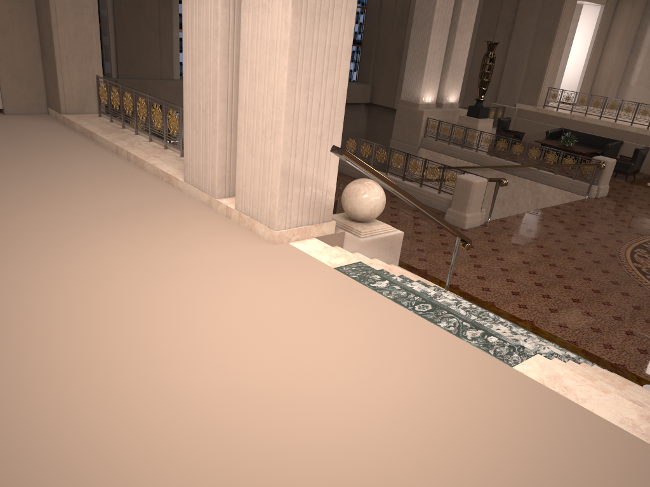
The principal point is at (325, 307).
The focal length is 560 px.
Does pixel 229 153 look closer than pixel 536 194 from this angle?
Yes

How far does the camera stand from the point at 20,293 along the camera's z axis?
3.88 meters

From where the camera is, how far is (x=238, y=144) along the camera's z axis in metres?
5.28

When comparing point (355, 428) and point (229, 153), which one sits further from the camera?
point (229, 153)

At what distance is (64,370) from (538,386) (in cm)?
284

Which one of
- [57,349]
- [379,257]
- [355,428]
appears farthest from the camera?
[379,257]

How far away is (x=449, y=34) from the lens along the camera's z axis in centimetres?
1511

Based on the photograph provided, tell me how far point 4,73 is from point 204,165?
518 cm

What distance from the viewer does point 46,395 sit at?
2.95 metres

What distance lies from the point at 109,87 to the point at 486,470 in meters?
8.12

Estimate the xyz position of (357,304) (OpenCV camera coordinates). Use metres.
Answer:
(0.25, -0.03, 4.28)

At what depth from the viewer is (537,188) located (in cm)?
1308

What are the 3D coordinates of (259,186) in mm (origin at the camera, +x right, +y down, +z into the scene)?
(-603, -1127, 5181)

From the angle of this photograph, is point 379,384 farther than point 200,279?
No

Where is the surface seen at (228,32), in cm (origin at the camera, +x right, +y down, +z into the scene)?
(-89, -254, 517)

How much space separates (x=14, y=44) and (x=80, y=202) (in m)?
4.84

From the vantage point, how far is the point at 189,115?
19.2ft

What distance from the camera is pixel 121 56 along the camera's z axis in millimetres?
16044

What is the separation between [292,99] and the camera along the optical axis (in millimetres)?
4674

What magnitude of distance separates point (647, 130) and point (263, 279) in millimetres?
14958

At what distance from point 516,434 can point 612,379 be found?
1.85 m

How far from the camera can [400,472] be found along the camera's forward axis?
271cm

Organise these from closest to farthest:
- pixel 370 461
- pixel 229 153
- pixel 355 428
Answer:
pixel 370 461 < pixel 355 428 < pixel 229 153
